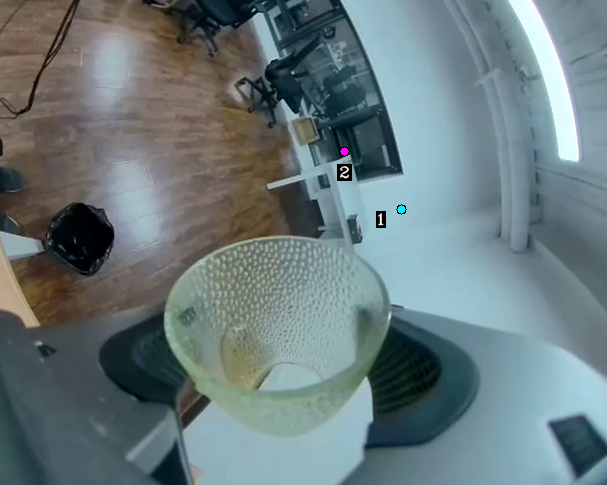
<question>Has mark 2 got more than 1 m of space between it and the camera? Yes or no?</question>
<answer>yes</answer>
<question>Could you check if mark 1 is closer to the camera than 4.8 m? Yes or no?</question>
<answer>yes</answer>
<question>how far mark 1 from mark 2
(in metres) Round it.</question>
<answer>1.0</answer>
